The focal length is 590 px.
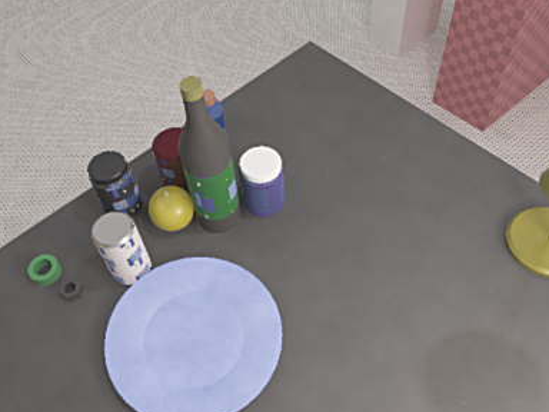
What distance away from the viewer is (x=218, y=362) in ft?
2.787

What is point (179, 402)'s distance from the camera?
81.0cm

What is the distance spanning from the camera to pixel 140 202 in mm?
1010

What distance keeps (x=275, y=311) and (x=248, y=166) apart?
229 mm

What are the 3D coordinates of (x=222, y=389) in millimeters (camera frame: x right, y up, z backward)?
(-75, -259, -820)

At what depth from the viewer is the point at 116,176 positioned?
918 millimetres

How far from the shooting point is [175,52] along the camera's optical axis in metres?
2.611

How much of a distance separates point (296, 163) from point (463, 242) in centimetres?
31.0

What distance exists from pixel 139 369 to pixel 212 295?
0.521ft

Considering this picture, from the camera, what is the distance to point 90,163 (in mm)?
934

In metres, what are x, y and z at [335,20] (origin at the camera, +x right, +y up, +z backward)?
(0.265, 0.825, -2.667)

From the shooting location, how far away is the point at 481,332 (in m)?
0.867

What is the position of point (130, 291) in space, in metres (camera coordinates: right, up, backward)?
(-0.229, -0.135, -0.911)

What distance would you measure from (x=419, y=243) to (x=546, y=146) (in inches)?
56.98

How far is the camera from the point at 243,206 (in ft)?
3.337

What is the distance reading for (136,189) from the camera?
984 mm
